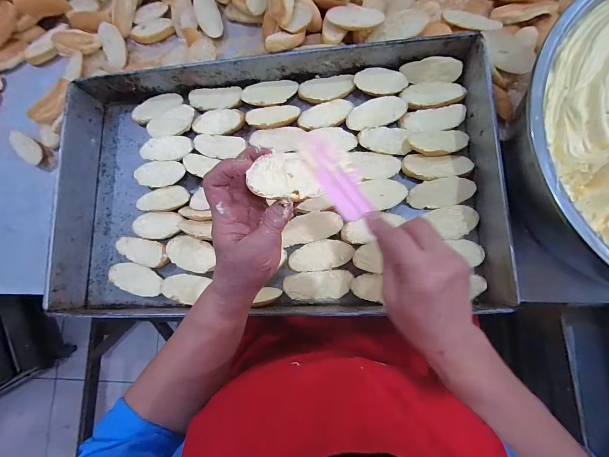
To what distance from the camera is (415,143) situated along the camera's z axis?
39.1 cm

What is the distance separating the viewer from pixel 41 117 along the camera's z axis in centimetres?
48.2

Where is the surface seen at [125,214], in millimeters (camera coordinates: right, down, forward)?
(-295, -23, 466)

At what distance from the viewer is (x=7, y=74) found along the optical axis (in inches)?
21.32

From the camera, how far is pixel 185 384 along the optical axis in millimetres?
267

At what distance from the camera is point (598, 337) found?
411 mm

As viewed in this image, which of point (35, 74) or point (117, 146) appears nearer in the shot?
point (117, 146)

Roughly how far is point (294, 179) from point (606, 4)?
38.4 cm

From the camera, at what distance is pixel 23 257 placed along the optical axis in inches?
19.18

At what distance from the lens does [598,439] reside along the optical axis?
40.7 centimetres

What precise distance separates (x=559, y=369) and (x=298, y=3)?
64.0cm

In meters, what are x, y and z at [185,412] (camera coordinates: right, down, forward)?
(-0.111, 0.171, 0.263)

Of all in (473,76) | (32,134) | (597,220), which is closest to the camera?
(597,220)

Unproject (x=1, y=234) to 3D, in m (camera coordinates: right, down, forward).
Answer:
(-0.512, 0.010, 0.478)

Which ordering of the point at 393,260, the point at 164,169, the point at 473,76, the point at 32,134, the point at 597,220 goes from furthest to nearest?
the point at 32,134, the point at 164,169, the point at 473,76, the point at 597,220, the point at 393,260

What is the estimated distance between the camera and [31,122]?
50.4cm

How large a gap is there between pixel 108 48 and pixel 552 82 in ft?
2.163

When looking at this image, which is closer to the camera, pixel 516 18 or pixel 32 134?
pixel 516 18

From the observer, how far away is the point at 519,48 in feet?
1.297

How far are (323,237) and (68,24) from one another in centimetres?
64.0

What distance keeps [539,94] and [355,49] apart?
234 millimetres

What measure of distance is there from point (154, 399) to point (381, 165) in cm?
38.5

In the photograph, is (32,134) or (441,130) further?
(32,134)
